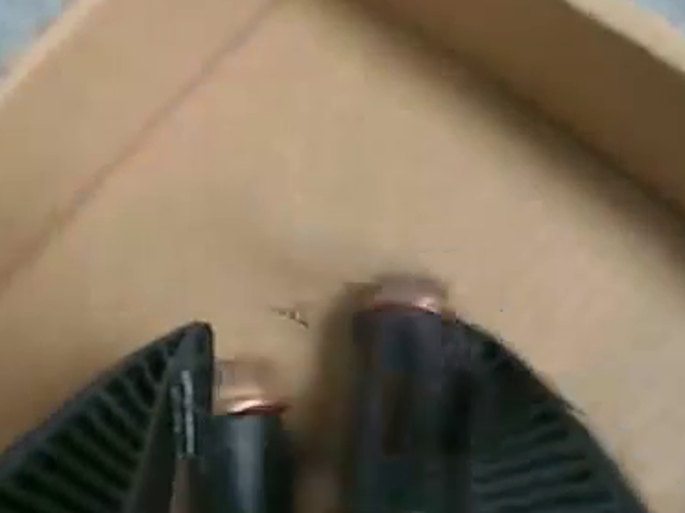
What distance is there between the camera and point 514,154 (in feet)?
0.543

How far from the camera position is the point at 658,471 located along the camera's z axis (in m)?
0.146

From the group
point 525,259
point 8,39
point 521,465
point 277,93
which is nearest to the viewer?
point 521,465

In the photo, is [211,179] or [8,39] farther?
[8,39]

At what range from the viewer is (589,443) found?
3.97 inches

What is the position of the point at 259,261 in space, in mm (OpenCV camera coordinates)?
(-17, 1, 171)

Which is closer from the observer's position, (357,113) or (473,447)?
(473,447)

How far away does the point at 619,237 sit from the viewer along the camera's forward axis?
15.8cm

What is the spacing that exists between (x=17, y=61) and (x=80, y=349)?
6.1cm

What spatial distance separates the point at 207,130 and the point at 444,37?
0.180 feet

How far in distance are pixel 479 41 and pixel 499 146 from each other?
2.1 cm

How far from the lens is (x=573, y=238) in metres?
0.159

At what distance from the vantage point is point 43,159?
0.164 m

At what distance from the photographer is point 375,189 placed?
169 millimetres

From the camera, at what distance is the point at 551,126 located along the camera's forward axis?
166 mm

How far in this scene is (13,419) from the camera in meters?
0.171

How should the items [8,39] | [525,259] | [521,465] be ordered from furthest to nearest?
[8,39] > [525,259] > [521,465]

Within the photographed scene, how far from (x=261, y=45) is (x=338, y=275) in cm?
5.7

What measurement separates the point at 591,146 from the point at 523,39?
0.085 ft

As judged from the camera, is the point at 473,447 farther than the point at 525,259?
No

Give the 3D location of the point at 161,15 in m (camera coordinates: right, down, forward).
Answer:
(-0.036, -0.048, 0.162)

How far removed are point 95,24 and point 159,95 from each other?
1.03 inches

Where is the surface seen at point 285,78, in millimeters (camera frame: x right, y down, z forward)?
(-13, -39, 181)
